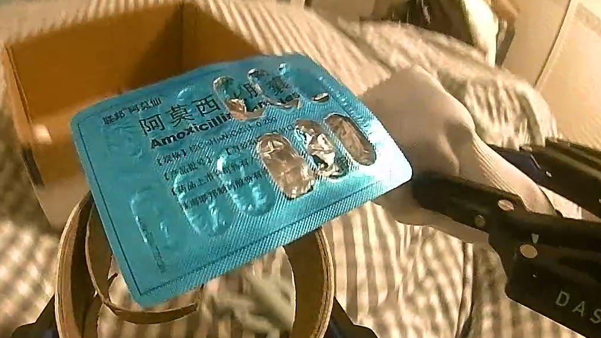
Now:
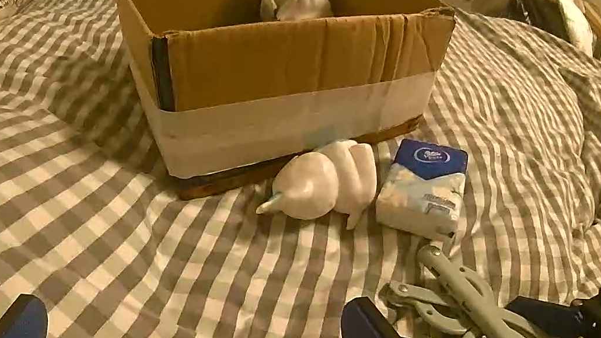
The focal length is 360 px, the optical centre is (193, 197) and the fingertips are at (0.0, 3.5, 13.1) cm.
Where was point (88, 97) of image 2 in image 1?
out of view
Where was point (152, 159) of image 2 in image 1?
[38, 210]
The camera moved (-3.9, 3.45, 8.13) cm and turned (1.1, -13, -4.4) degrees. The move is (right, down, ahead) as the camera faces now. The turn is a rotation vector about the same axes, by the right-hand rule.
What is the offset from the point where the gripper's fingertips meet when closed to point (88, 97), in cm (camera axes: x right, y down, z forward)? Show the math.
In image 1: out of view, so can't triangulate
Depth ≈ 28.0 cm
Right of the camera ≈ -8.6 cm
Down from the camera ≈ -8.2 cm
From the fingertips = (right, down, depth) − fingertips = (-8.6, -8.2, 28.0) − (0.0, 3.5, 13.1) = (-8.6, -11.7, 14.9) cm
Would closing now pinch that exact spot? no
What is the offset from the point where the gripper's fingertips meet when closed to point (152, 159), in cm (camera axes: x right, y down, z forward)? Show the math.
In image 1: (38, 210)
Lens distortion: small
Without the rotation = (38, 210) rotated by (-1.1, 13, 4.4) degrees = (127, 208)
Parallax in y = 208 − 159 = 49 px
Pixels from centre = 208 − 197 = 11 px
Depth = (focal length × move down − pixels from centre × move ahead) ÷ parallax = (360 × 3.45 − 11 × 8.13) ÷ 49 = (1242 − 89.43) ÷ 49 = 1152.57 ÷ 49 = 23.5 cm
Right of the camera = (x − centre x) × depth ÷ focal length = (152 − 193) × 23.5 ÷ 360 = -2.7 cm
Down from the camera = (y − centre y) × depth ÷ focal length = (159 − 197) × 23.5 ÷ 360 = -2.5 cm
From the fingertips = (right, down, depth) − fingertips = (-2.7, -2.5, 23.5) − (0.0, 3.5, 13.1) = (-2.7, -6.0, 10.4) cm
Would closing now pinch that exact spot? no
